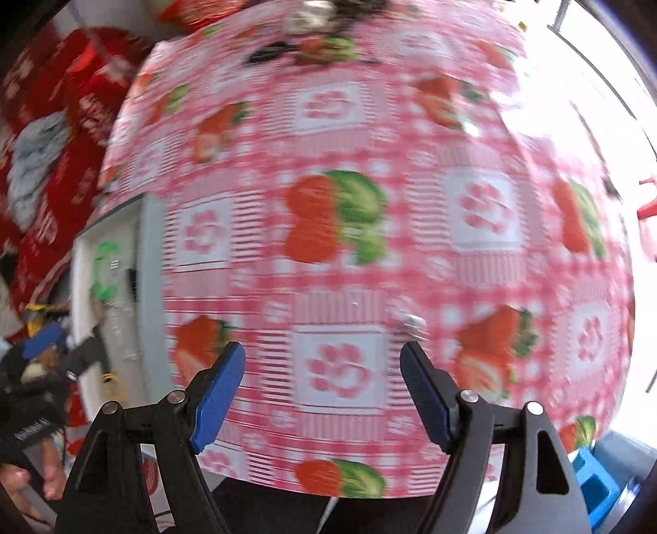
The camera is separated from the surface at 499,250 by 163 mm.
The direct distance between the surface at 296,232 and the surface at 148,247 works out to 151 mm.
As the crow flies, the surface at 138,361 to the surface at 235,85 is 357 mm.
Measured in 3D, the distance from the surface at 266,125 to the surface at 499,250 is 245 mm.
